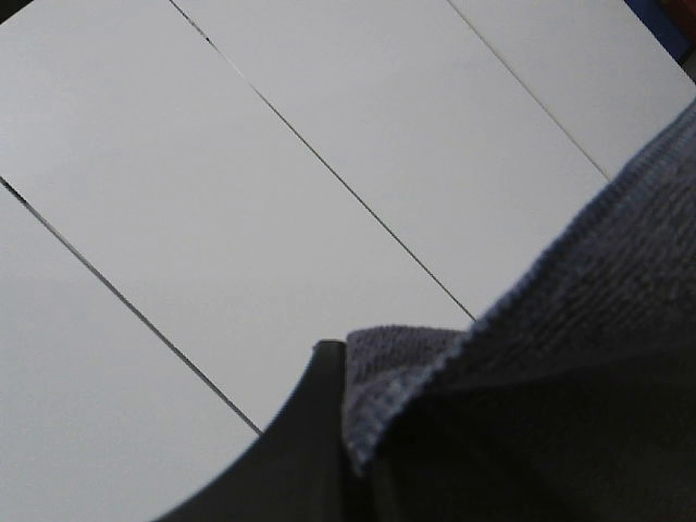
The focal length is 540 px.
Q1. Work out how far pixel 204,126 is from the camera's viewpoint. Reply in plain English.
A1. About 0.857 meters from the camera.

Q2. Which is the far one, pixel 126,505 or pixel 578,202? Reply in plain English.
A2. Pixel 578,202 is further.

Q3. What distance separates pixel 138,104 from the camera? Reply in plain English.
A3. I'd estimate 0.836 meters.

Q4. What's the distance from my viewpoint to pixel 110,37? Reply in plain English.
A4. 0.838 meters, roughly.

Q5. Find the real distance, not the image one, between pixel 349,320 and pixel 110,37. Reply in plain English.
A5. Approximately 0.580 meters.

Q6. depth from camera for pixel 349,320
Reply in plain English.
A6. The camera is 0.877 meters from pixel 349,320.

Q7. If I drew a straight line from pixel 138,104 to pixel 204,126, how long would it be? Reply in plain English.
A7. ~0.103 meters

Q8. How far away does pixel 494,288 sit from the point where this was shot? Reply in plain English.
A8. 0.946 meters from the camera.

